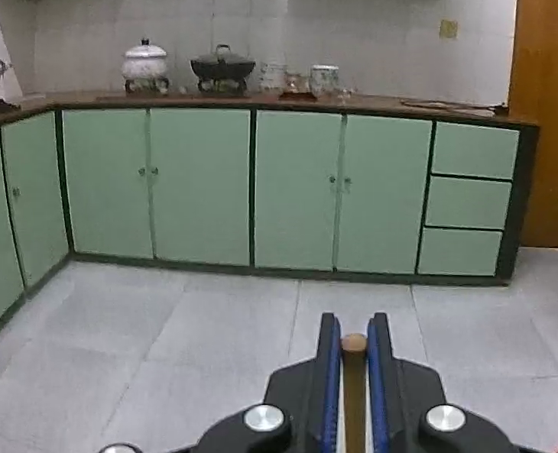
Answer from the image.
(1) the depth at the surface at (514, 39)? Don't use digits.
Solution: two hundred nine centimetres
(2) Please identify which of the surface at (330, 138) and the surface at (397, 45) is nearest the camera.
Solution: the surface at (330, 138)
(3) does the surface at (145, 197) exceed 90 centimetres in distance from the camera
Solution: yes
(4) Estimate depth: the surface at (237, 237). Don't use digits.
Solution: two hundred eight centimetres
